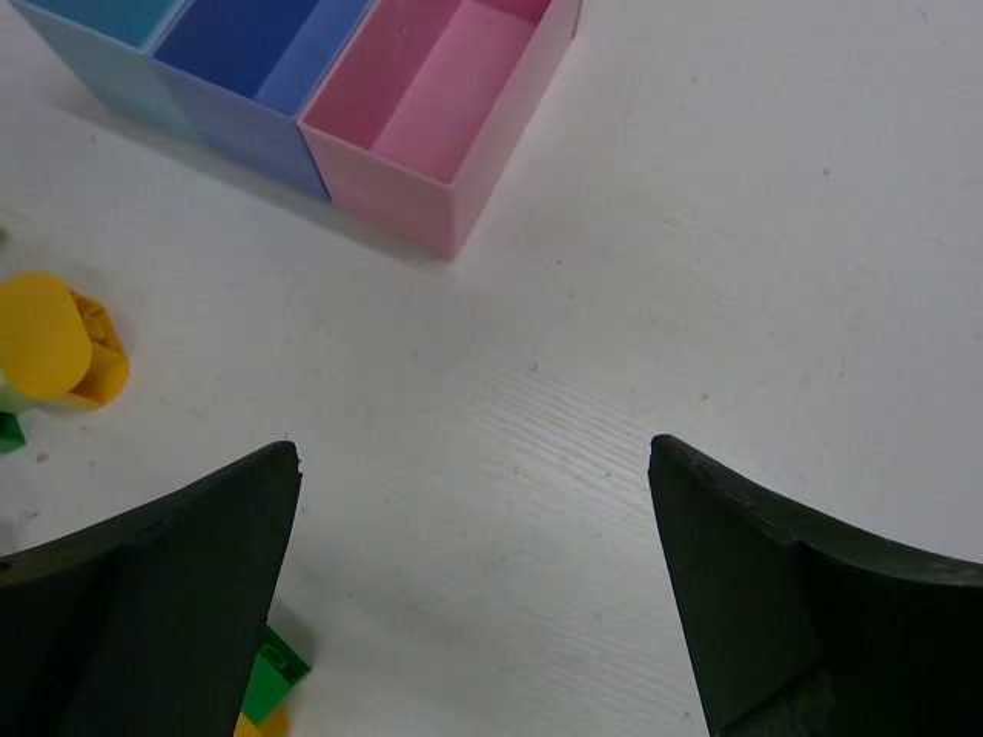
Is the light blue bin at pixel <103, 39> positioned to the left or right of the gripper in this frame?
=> left
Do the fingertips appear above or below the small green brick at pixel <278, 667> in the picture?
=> above
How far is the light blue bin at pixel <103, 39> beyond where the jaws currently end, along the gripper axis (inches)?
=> 7.8 in
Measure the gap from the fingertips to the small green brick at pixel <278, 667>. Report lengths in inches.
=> 6.3 in
